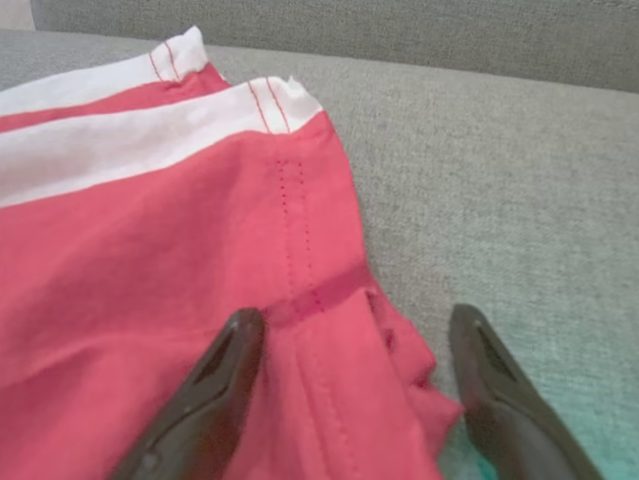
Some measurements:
Input: Could you estimate how far the point at (551, 437) is from the camera? Round it. Answer in a sentence.
Output: The distance between the camera and the point at (551, 437) comes out to 7 cm.
Input: Which is at less depth: the point at (174, 347) or the point at (3, 16)? Use a full sentence.
Output: Of the point at (174, 347) and the point at (3, 16), the one in front from the camera's view is the point at (174, 347).
Input: The point at (598, 314) vs the point at (510, 109): is the first one nearer the camera? Reply YES or NO.
Output: YES.
Input: If you measured straight from the point at (510, 109) to the point at (174, 347) with a ruler, what would you get? Round it. Use a full sentence.
Output: Taking depth into account, the point at (510, 109) and the point at (174, 347) are 12 cm apart.
Input: How far away from the viewer does the point at (140, 200) sit? Round it. Tell me briefly.
Output: The point at (140, 200) is at a depth of 11 cm.
Input: Next, the distance between the point at (598, 314) and the point at (140, 200). Round it. Use a full sentence.
Output: The real-world distance between the point at (598, 314) and the point at (140, 200) is approximately 10 cm.
Input: What is the depth value of the point at (2, 206)? Round it. Use a full sentence.
Output: The range from the camera to the point at (2, 206) is 12 cm.
